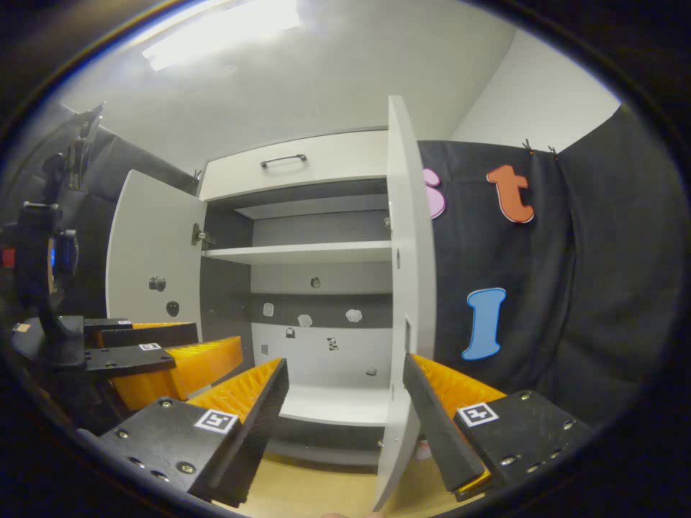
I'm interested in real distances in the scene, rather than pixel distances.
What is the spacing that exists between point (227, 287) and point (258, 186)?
1.166ft

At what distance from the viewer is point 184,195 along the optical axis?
17.44 inches

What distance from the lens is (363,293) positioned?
64.2 cm

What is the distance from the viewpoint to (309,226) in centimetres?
69.2

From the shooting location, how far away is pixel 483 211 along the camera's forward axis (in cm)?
69.4

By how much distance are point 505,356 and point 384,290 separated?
55.6 cm

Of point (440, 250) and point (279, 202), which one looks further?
point (440, 250)

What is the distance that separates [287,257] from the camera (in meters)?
0.535

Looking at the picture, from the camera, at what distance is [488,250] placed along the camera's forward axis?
2.216 feet

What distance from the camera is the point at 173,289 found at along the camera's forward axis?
16.67 inches

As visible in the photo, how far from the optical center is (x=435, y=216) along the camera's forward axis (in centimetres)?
72.0

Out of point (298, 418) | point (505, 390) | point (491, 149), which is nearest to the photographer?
point (298, 418)

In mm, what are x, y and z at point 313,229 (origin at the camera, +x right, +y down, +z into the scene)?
(-97, -104, 689)

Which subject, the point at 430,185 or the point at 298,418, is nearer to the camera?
the point at 298,418

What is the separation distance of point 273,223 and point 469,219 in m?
0.662

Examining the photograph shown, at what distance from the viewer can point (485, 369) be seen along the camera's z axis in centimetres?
61.7

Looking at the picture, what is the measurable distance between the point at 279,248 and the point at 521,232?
814 millimetres

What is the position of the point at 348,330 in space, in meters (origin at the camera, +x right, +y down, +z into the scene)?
(0.010, 0.236, 0.636)

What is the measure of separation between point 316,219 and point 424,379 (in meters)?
0.639

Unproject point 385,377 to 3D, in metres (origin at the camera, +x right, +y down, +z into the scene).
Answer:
(0.122, 0.401, 0.595)

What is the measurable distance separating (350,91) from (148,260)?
4.588ft

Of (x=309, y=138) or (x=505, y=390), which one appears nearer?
(x=309, y=138)

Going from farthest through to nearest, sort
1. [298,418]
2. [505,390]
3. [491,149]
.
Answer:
[491,149], [505,390], [298,418]
